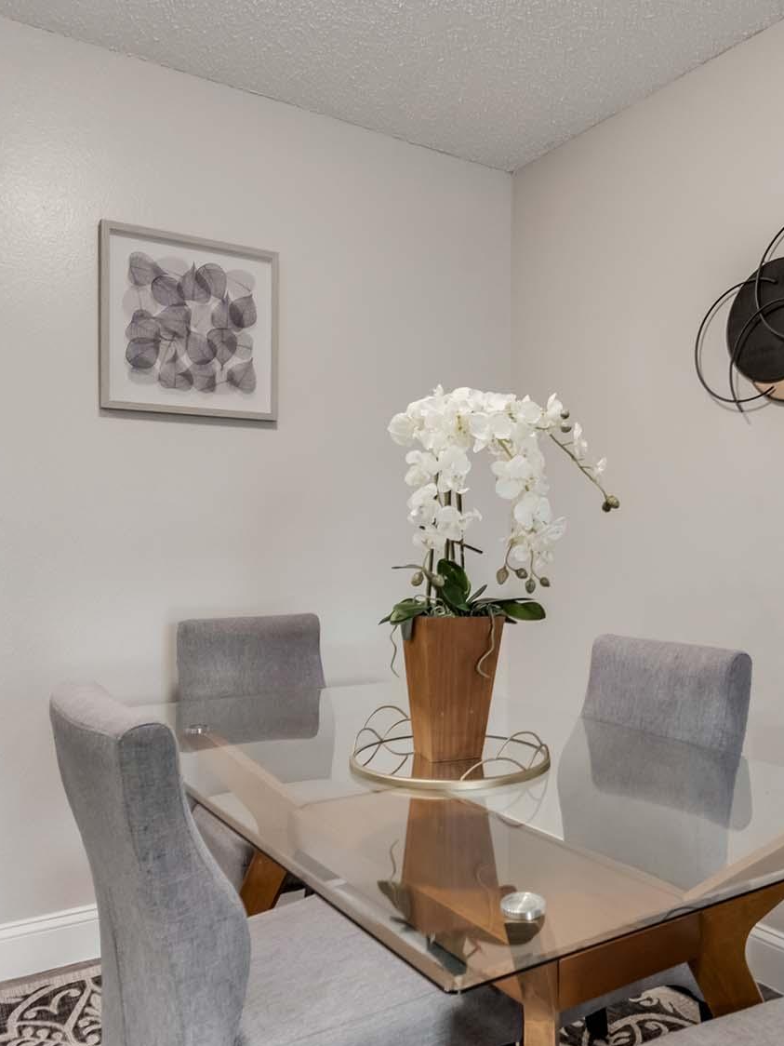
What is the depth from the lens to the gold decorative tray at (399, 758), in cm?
174.7
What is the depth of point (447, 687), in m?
1.69
